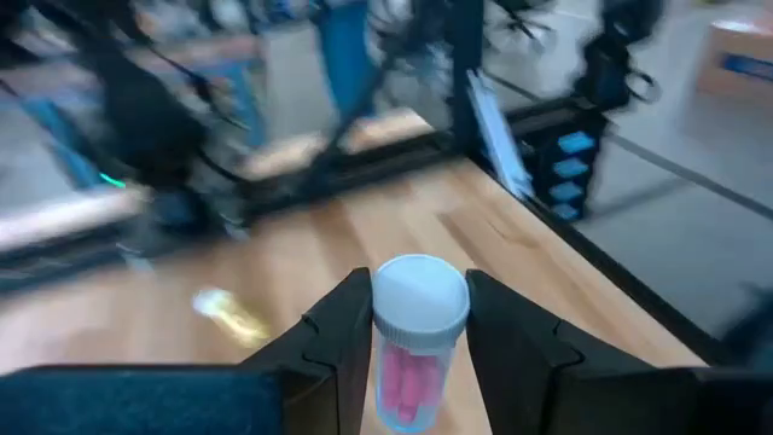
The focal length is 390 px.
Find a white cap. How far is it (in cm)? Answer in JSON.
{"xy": [419, 285], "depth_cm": 10.1}
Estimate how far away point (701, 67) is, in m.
2.530
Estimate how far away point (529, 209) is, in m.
0.433
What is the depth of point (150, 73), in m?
0.377
